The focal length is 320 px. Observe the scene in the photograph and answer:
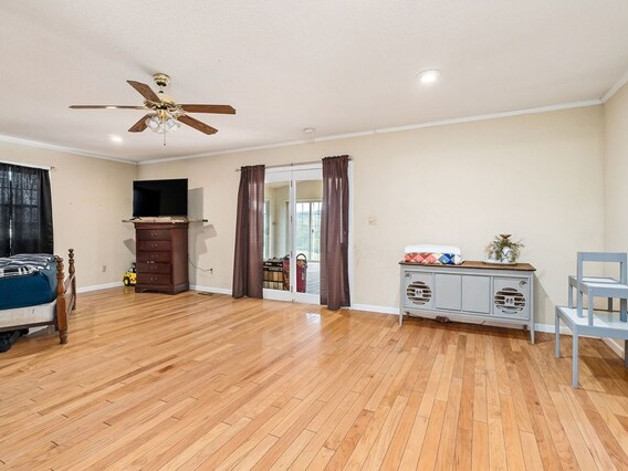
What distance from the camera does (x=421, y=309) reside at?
383 cm

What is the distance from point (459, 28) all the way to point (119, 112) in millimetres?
3503

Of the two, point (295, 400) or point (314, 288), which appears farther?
point (314, 288)

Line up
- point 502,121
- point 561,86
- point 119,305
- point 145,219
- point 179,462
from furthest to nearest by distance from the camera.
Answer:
point 145,219 > point 119,305 > point 502,121 > point 561,86 > point 179,462

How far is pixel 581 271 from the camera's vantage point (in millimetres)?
2883

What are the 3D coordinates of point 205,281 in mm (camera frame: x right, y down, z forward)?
(-2037, 853, 5841)

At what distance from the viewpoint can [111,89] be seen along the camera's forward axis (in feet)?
9.73

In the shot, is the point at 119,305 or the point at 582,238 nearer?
the point at 582,238

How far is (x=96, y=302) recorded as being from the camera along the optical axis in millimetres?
4826

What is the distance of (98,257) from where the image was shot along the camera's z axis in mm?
5827

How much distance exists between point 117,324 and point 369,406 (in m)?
3.20

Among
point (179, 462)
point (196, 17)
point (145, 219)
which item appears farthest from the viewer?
point (145, 219)

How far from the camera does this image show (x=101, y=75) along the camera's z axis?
2715 mm

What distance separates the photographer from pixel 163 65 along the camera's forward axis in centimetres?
257

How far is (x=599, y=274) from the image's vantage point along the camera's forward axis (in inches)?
138

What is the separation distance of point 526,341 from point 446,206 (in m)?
1.73

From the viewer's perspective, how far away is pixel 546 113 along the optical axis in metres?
3.71

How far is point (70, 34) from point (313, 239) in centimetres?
362

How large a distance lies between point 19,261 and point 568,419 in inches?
198

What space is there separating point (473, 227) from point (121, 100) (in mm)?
4257

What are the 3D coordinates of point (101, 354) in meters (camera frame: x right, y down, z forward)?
(-2.00, 1.12, 2.90)

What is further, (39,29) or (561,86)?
(561,86)

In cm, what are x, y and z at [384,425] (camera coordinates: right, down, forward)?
(42, 115, 196)
